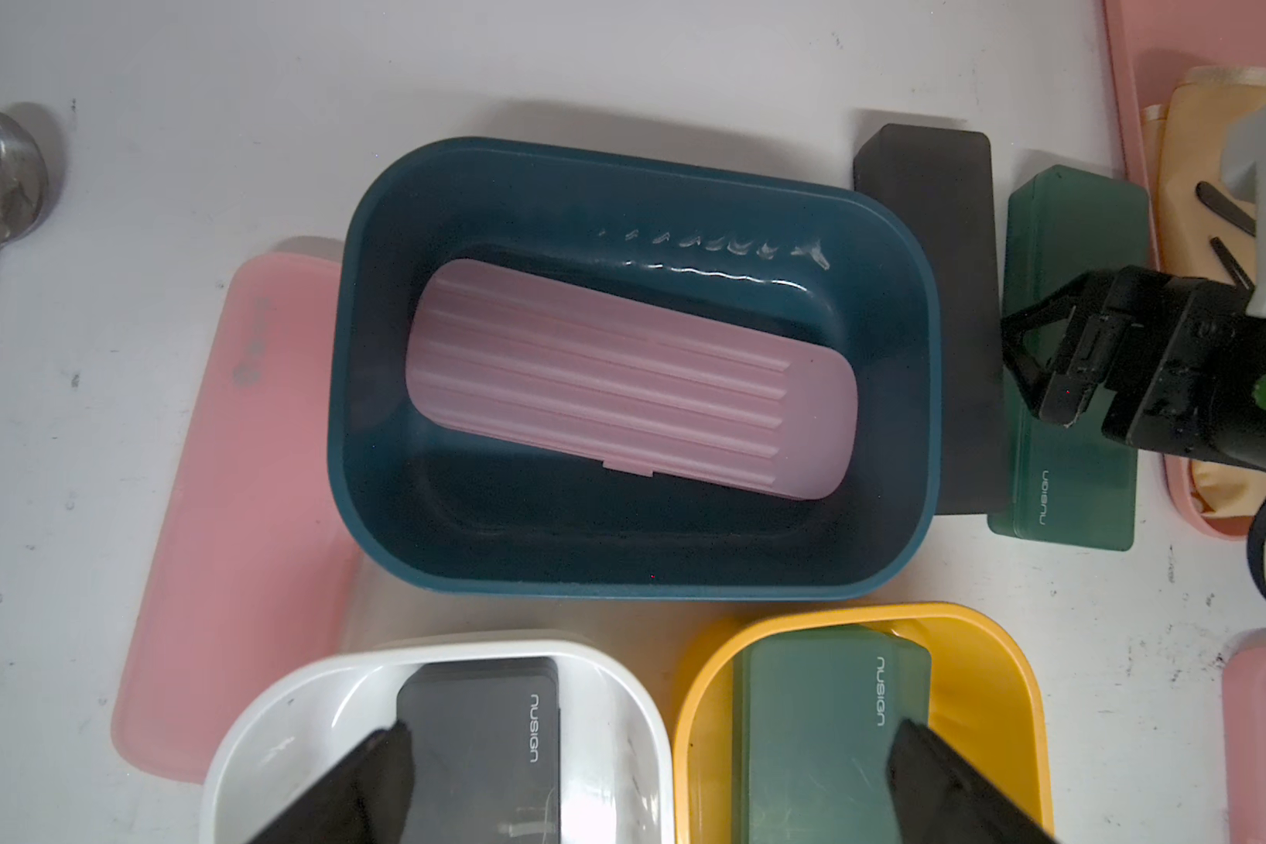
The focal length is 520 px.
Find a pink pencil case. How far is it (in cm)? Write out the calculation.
Location: (545, 362)
Opposite edges: (411, 331), (853, 441)
Span in the image = √((853 − 411)² + (441 − 331)²) = 455 px
Actual span ≈ 21.7 cm
Depth = focal length × actual span / span in the image = 520 × 21.7 / 455 = 24.8 cm
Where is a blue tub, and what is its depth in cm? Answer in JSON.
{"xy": [477, 514], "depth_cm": 25.5}
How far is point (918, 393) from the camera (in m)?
0.230
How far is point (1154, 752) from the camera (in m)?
0.310
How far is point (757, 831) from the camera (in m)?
0.214
